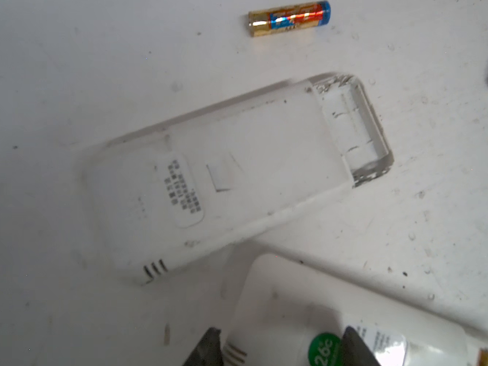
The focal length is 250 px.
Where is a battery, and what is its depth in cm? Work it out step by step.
Location: (310, 14)
Edges: (248, 24), (330, 12)
Size in pixels = √((330 - 248)² + (24 - 12)²) = 83 px
Physical size ≈ 4.3 cm
Distance = focal length · physical size / size in pixels = 250 · 4.3 / 83 = 13.0 cm
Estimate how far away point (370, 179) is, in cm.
11.5
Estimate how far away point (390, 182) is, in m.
0.13
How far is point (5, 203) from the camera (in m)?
0.10
